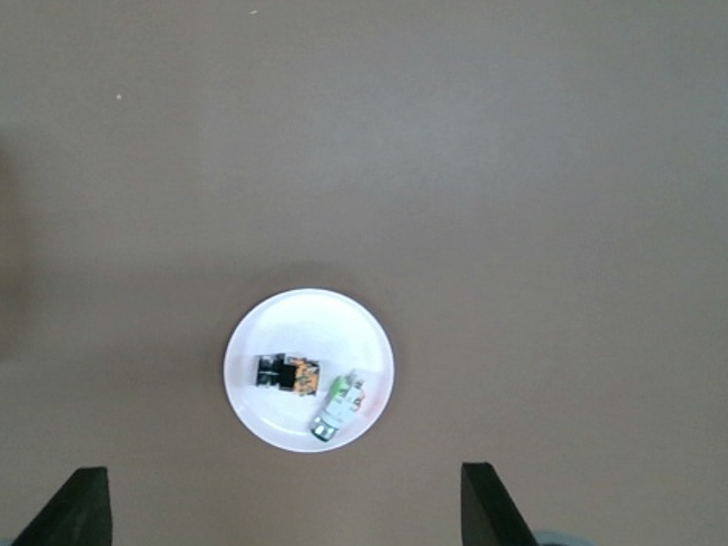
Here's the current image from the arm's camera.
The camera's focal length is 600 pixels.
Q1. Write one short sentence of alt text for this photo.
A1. Two small electrical parts sit on a round white plate on a plain brownish-grey surface, seen from above.

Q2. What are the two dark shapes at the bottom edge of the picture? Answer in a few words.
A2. The gripper's fingers

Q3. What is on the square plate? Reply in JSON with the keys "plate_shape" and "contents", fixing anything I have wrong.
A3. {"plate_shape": "round, not square", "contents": "two small electrical parts, one black and orange, the other white and green with a silver end"}

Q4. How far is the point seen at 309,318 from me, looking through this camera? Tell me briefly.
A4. 655mm, roughly.

